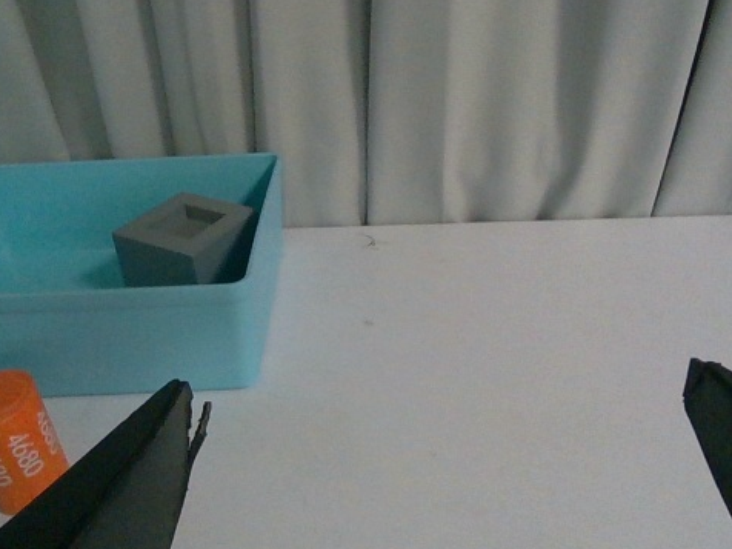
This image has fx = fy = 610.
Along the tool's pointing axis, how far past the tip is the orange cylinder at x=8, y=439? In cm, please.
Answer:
17.2 centimetres
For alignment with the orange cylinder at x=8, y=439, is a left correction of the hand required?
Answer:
yep
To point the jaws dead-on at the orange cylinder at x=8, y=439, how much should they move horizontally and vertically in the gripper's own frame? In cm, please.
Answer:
left by 21.6 centimetres, then down by 20.2 centimetres
